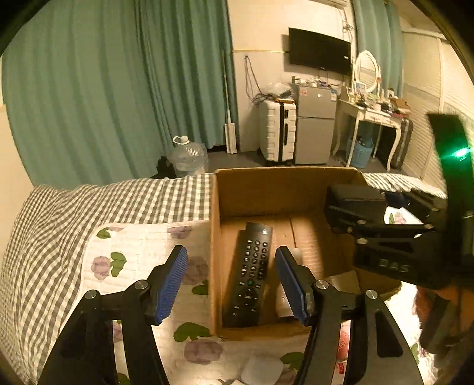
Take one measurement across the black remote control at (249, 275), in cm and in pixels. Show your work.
True size ≈ 4.2 cm
Edges: (235, 273), (266, 279)
Size in pixels = √((266 - 235)² + (279 - 273)²) = 32 px
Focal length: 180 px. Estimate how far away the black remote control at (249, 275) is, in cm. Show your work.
Distance = focal length × true size / size in pixels = 180 × 4.2 / 32 = 23.6 cm
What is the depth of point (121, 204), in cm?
35.5
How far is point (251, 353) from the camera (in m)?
0.18
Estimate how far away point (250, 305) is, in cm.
20.5
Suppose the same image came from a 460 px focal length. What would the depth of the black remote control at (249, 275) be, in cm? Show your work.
Distance = focal length × true size / size in pixels = 460 × 4.2 / 32 = 60.4 cm
